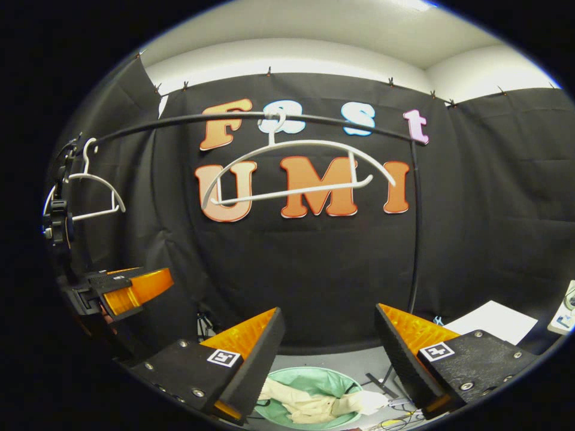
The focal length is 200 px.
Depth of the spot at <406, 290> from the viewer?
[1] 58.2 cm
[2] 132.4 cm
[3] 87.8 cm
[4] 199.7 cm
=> [3] 87.8 cm
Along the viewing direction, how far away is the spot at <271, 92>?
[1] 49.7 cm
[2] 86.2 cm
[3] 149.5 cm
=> [2] 86.2 cm
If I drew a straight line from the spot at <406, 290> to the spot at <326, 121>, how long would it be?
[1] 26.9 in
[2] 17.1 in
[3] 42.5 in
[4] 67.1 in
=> [3] 42.5 in
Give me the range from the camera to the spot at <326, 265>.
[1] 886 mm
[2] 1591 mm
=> [1] 886 mm
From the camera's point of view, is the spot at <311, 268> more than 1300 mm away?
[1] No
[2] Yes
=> [1] No
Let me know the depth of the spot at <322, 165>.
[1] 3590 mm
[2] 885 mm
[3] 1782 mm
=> [2] 885 mm
